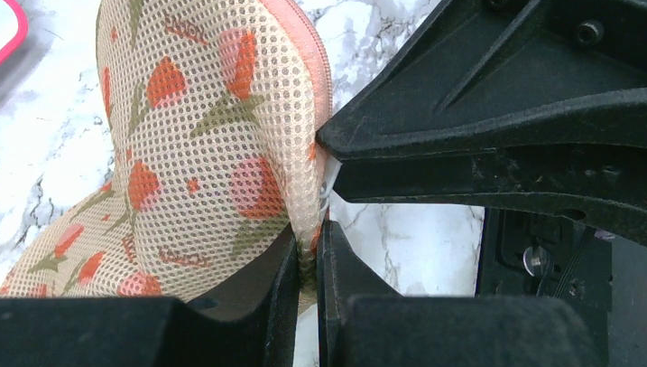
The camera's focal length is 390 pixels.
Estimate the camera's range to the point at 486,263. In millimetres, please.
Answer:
Around 337mm
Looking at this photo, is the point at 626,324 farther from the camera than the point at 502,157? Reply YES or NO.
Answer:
YES
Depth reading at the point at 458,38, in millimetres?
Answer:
Around 124mm
